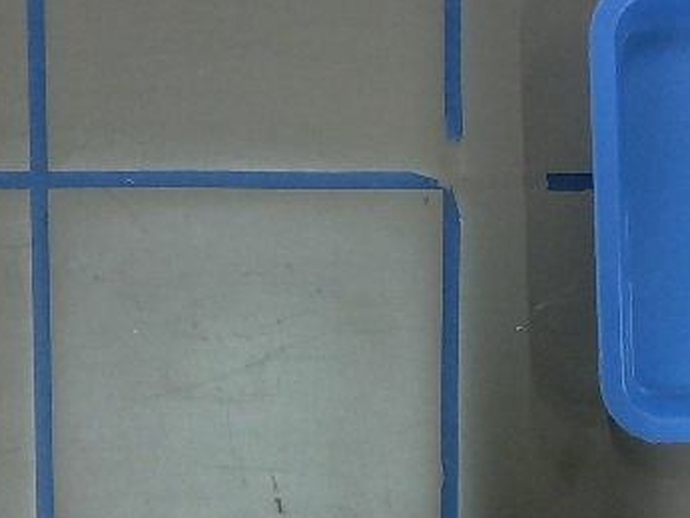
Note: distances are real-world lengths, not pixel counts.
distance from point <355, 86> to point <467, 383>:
187 millimeters.
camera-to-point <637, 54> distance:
525 millimeters.
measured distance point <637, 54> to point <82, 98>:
324 millimeters.
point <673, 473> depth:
533 millimeters.
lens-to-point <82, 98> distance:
562 millimeters.
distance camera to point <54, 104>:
564 millimeters.
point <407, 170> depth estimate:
543 millimeters.
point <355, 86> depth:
545 millimeters.
